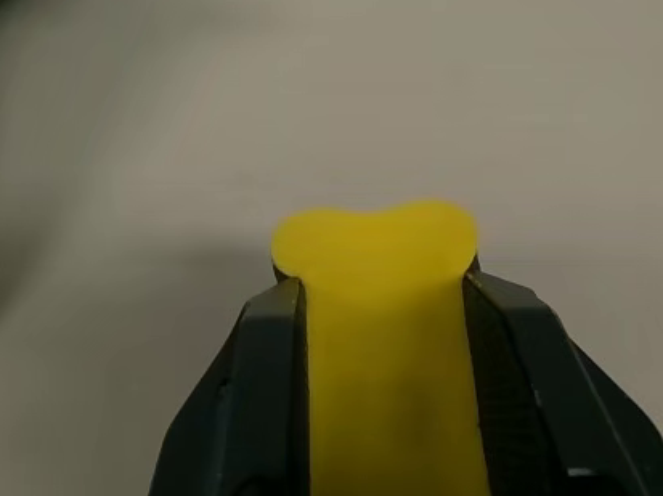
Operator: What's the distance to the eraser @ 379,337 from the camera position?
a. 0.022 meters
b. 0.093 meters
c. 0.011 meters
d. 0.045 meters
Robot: b.
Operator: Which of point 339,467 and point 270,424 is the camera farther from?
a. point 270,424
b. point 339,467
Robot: b.
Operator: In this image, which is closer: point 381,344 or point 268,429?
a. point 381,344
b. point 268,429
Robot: b.
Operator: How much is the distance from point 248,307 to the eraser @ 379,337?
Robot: 0.020 meters
